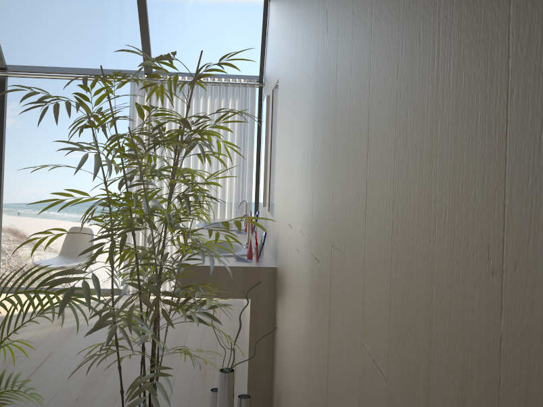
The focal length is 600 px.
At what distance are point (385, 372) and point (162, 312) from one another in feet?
3.98

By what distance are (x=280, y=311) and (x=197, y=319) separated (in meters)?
0.97

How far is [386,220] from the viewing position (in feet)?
3.01

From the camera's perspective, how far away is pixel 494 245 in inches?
21.0

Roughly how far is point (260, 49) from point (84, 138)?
5.16 meters

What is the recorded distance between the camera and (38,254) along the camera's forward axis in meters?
15.5

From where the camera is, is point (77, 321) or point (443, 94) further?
point (77, 321)

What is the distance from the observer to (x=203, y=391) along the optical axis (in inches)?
141

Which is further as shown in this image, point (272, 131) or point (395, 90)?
point (272, 131)

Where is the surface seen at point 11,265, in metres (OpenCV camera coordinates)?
(-6.49, 1.53, 15.26)

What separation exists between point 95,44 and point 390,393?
52.3 ft

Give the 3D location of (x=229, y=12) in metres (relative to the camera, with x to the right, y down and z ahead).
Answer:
(-1.12, -5.10, 15.65)

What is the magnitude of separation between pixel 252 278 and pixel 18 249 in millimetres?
13552

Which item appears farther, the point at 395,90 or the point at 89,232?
the point at 89,232

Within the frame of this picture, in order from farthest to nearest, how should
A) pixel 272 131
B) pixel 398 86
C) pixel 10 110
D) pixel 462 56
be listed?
1. pixel 10 110
2. pixel 272 131
3. pixel 398 86
4. pixel 462 56

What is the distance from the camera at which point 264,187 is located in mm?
4650

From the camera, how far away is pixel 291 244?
244 cm

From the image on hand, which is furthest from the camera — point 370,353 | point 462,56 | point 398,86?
point 370,353

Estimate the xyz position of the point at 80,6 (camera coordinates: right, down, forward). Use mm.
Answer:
(-4980, -5119, 15255)

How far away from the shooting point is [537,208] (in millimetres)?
457

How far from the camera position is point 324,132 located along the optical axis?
1599mm

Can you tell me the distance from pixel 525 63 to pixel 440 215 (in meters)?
0.24

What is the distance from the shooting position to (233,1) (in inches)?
615
